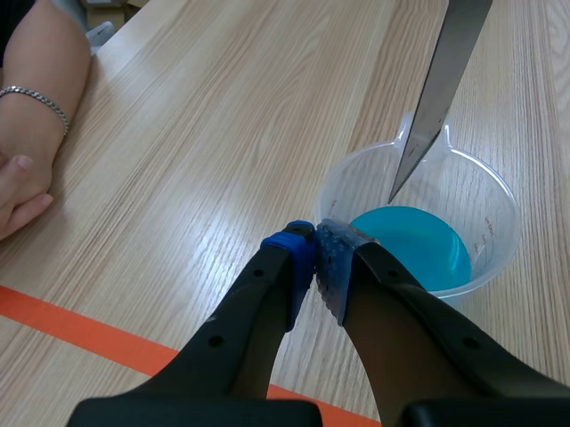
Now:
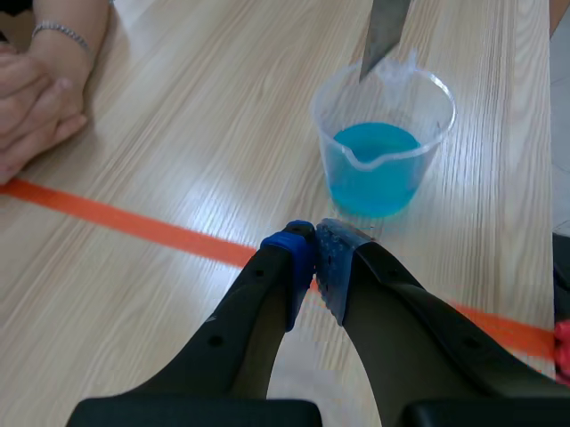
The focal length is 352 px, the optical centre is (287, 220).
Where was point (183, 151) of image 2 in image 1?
[163, 236]
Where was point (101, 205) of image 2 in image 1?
[64, 311]
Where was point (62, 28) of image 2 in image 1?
[29, 92]
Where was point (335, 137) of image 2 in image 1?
hidden
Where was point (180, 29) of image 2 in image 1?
[165, 82]
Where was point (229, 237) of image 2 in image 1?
hidden
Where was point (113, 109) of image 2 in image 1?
[86, 181]
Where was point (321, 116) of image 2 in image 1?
[331, 209]
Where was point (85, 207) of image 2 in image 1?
[44, 313]
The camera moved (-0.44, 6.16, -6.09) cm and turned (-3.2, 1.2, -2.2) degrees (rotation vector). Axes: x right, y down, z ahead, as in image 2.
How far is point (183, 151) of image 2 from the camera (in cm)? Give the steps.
Same point in image 1: (163, 236)
Lens distortion: small
With the camera's turn undone = (163, 236) rotated by (3.2, -1.2, 2.2) degrees = (155, 211)
Disparity in y = 211 - 151 = 60 px
Pixels from centre = 211 - 220 = -9 px
Depth = (focal length * move down - pixels from centre * move ahead) / disparity = (352 * 6.16 - (-9) * (-6.09)) / 60 = (2168.32 - 54.81) / 60 = 2113.51 / 60 = 35.2 cm
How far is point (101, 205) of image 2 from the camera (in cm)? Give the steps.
Same point in image 1: (64, 311)
Lens distortion: small
With the camera's turn undone = (64, 311) rotated by (3.2, -1.2, 2.2) degrees = (53, 283)
Disparity in y = 283 - 205 = 78 px
Pixels from centre = 283 - 220 = 63 px
Depth = (focal length * move down - pixels from centre * move ahead) / disparity = (352 * 6.16 - 63 * (-6.09)) / 78 = (2168.32 - (-383.67)) / 78 = 2551.99 / 78 = 32.7 cm
